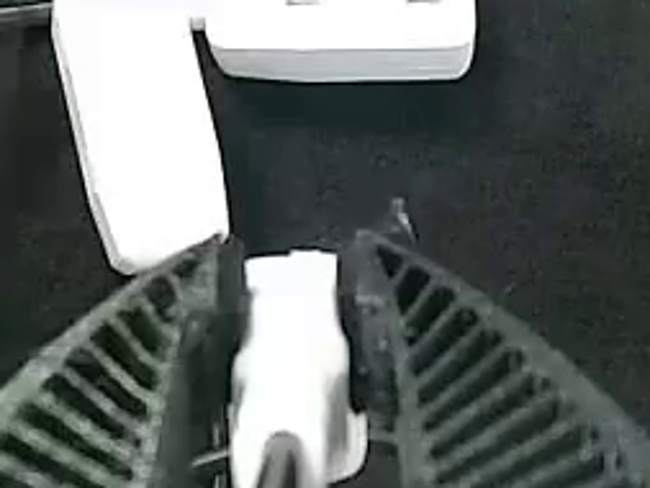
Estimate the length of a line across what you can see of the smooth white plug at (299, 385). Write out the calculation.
Physical size ≈ 1.2 cm
Endpoints: (232, 385), (348, 385)
Size in the image = 348 - 232 = 116 px
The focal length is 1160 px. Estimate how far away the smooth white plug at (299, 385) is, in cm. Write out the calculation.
Distance = focal length * physical size / size in the image = 1160 * 1.2 / 116 = 12.0 cm
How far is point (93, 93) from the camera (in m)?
0.190
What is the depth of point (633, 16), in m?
0.235
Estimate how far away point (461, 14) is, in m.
0.209
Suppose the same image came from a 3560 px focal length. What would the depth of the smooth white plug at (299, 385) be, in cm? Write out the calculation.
Distance = focal length * physical size / size in the image = 3560 * 1.2 / 116 = 36.8 cm
